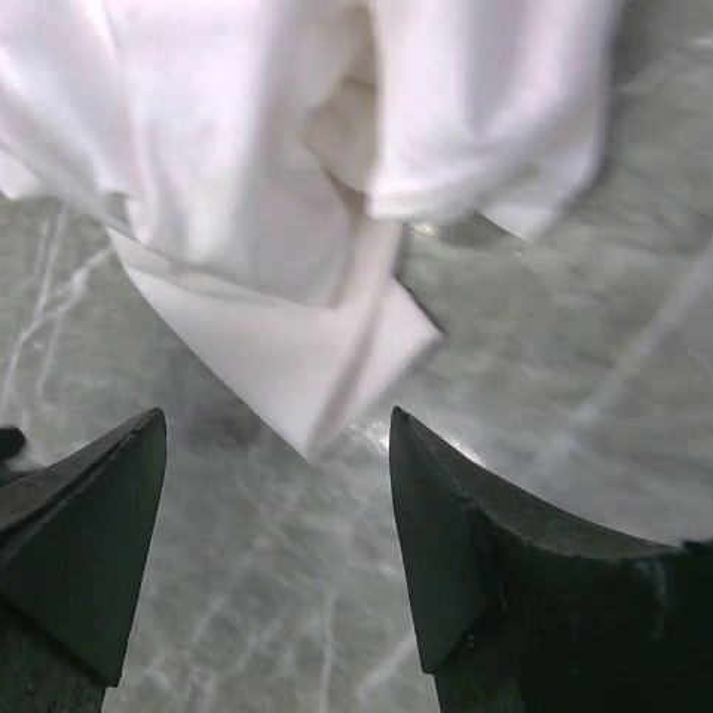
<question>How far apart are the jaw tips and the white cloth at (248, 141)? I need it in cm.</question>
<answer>9 cm</answer>
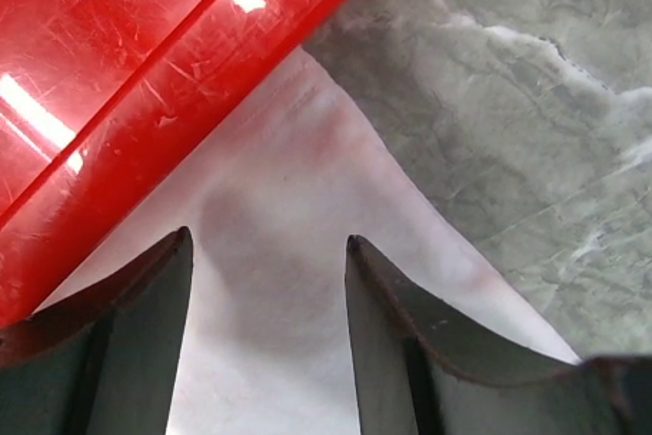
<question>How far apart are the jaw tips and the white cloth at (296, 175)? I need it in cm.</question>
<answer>2 cm</answer>
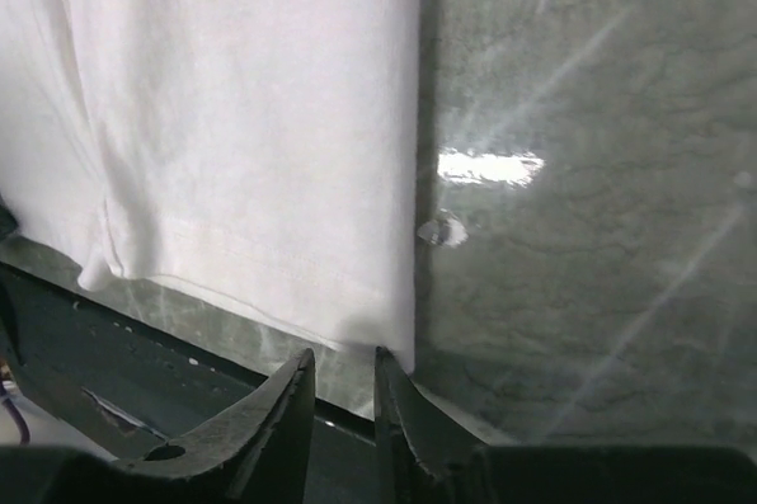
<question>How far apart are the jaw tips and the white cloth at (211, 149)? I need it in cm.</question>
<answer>8 cm</answer>
